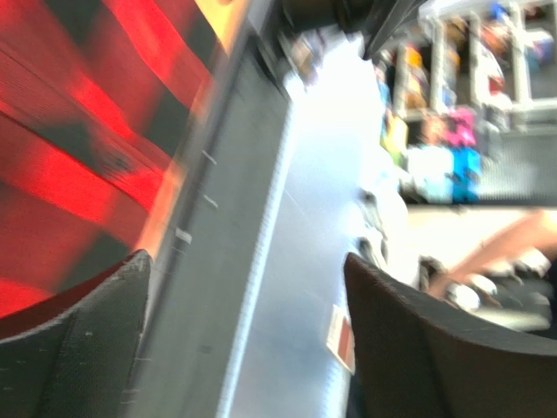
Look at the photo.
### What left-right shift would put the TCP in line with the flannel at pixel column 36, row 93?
Roughly 0.104 meters left.

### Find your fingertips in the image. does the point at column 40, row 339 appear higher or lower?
In the image, the point at column 40, row 339 appears lower than the fingertips.

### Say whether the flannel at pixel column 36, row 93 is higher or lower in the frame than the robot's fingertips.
In the frame, the flannel at pixel column 36, row 93 appears higher than the robot's fingertips.

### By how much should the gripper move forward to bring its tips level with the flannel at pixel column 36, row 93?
0.082 meters.

